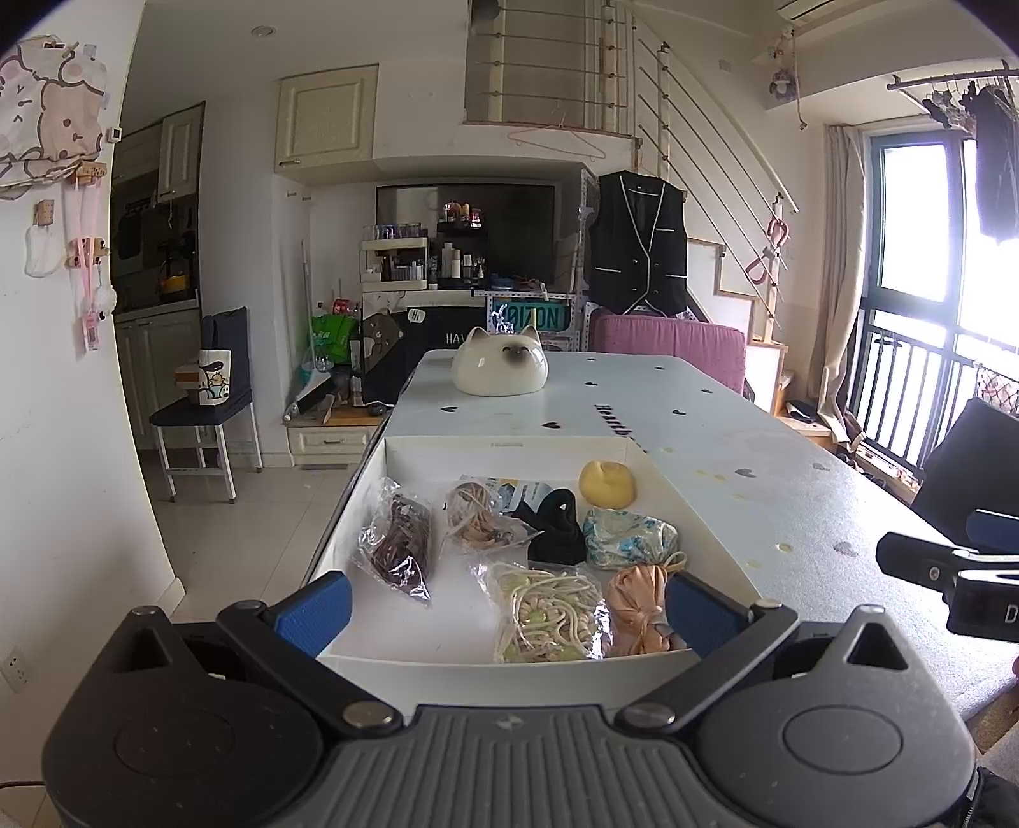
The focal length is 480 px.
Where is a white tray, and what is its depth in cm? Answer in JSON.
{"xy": [405, 670], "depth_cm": 20.8}
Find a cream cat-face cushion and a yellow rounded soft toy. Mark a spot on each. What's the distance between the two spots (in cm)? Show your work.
Cream cat-face cushion: at (490, 364), depth ≈ 82.7 cm
Yellow rounded soft toy: at (606, 484), depth ≈ 46.0 cm
Difference in the image plane ≈ 23.5 cm
Depth difference = 82.7 − 46.0 = 36.7 cm
Straight-line distance = √(difference in the image plane² + depth difference²) = √(23.5² + 36.7²) = 43.6 cm
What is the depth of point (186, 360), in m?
2.01
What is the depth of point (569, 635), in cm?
26.0
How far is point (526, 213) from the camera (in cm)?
230.4
